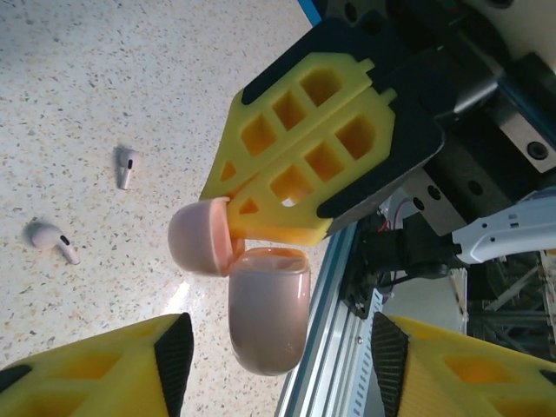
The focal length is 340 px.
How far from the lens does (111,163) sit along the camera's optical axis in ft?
0.862

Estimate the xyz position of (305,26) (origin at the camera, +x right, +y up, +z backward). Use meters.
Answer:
(0.044, 0.290, -0.537)

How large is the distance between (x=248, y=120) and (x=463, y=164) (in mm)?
75

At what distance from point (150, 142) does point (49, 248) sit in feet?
0.386

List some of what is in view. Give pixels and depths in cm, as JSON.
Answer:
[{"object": "table", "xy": [87, 69], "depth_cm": 26.1}]

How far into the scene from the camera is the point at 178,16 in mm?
341

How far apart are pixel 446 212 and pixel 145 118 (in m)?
0.255

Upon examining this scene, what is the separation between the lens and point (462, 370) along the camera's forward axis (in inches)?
2.66

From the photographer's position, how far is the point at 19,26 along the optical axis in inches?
9.14

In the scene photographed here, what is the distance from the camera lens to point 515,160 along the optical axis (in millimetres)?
108

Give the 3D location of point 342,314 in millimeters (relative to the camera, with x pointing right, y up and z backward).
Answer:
(88, -145, -459)

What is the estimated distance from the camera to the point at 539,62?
8.9 cm

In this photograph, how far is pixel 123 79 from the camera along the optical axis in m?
0.284

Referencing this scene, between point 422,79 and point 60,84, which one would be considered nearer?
point 422,79

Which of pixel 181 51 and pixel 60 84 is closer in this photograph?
pixel 60 84

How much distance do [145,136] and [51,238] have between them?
0.115 metres

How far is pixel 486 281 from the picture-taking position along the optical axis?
11.242ft

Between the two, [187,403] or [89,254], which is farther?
[187,403]
